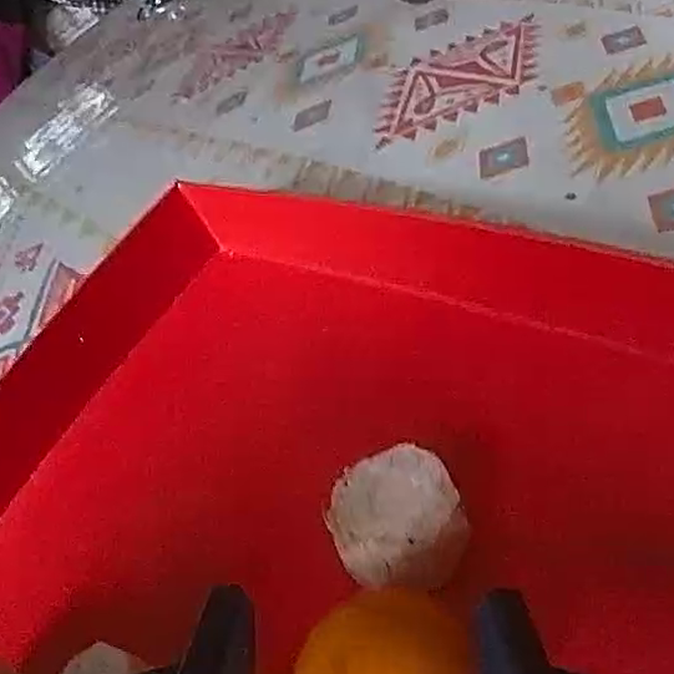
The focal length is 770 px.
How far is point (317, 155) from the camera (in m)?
0.313
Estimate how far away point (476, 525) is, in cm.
17.7
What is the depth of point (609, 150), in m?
0.242
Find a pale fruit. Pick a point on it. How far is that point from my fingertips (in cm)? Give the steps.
Where the fingertips would meet: pixel (361, 621), depth: about 12.9 cm
Pale fruit: pixel (400, 516), depth: about 16.4 cm
Forward = object depth - fingertip depth = 16.4 - 12.9 = 3.5 cm
Right of the fingertips: about 0.9 cm
Down from the fingertips: about -1.4 cm
Total distance = sqrt(forward^2 + right^2 + down^2) = sqrt(3.5^2 + 0.9^2 + (-1.4)^2) = 3.9 cm
